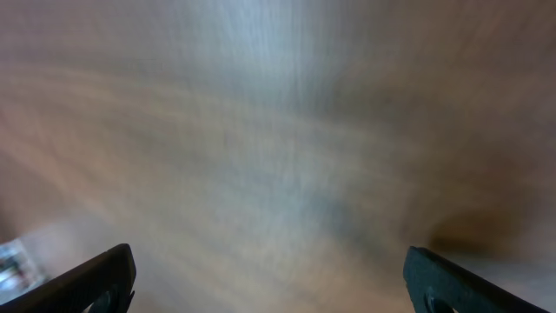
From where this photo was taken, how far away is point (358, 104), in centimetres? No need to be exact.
About 10 cm from the camera.
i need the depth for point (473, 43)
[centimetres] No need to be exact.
Approximately 7 cm.
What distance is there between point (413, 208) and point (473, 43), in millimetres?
My estimate is 55 mm.
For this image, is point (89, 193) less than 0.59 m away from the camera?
yes
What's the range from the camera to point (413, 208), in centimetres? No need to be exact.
Looks like 10 cm.
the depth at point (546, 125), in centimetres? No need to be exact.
Looks like 7 cm.
